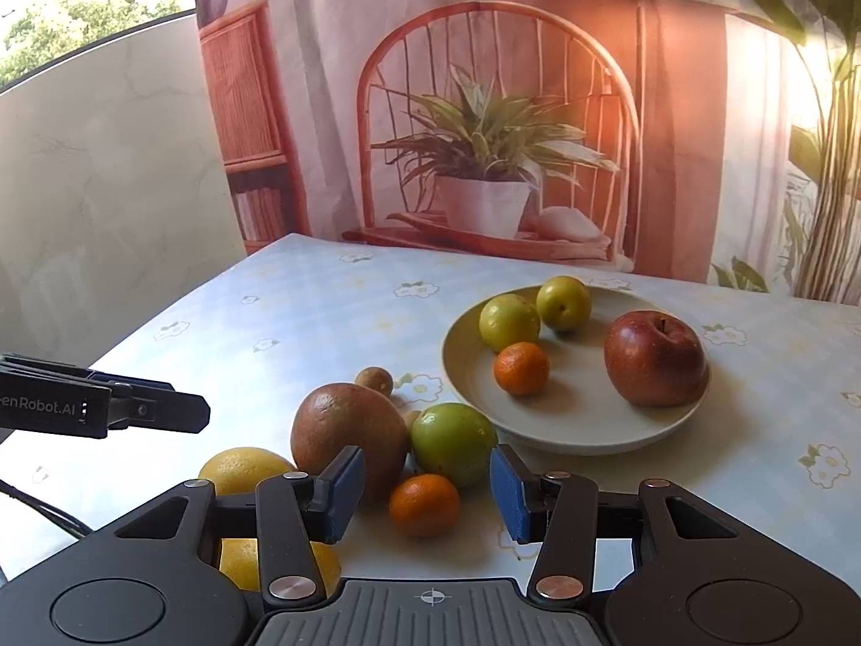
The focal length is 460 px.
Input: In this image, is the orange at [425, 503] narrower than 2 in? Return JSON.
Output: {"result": true}
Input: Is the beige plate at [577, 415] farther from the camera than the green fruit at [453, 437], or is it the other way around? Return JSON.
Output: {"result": "beige plate"}
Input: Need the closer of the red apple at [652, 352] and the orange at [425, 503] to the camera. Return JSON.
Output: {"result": "orange"}
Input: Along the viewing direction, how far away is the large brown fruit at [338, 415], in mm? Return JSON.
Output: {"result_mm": 224}
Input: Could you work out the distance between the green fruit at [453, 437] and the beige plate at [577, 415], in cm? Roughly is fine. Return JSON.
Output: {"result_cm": 10}
